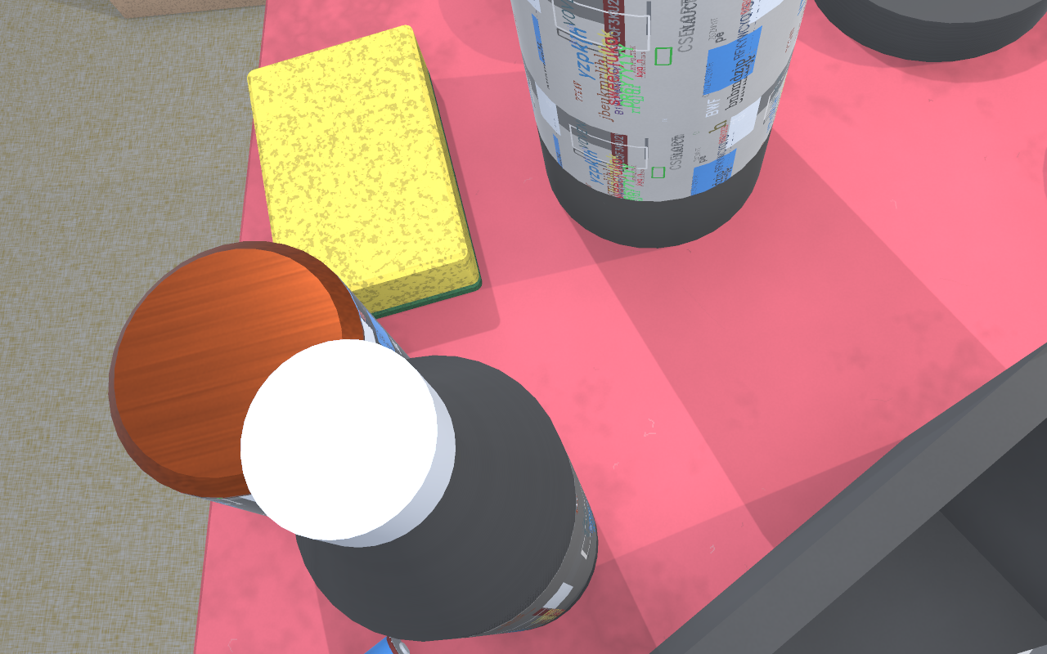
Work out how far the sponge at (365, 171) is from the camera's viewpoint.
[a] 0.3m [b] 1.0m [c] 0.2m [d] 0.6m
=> [a] 0.3m
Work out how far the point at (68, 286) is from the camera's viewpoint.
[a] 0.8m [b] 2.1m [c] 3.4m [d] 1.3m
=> [d] 1.3m
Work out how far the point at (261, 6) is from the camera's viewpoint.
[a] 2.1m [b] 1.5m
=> [b] 1.5m
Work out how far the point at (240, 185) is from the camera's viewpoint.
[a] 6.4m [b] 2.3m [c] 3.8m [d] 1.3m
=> [d] 1.3m
